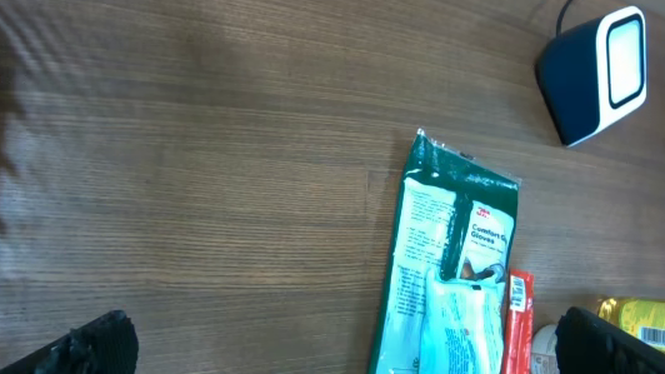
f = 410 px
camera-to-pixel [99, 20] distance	29.2 cm
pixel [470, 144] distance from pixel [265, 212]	21.7 cm
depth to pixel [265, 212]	31.4 cm
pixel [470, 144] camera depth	40.0 cm
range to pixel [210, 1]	32.4 cm
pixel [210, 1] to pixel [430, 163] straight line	22.7 cm
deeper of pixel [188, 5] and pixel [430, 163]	Pixel [430, 163]
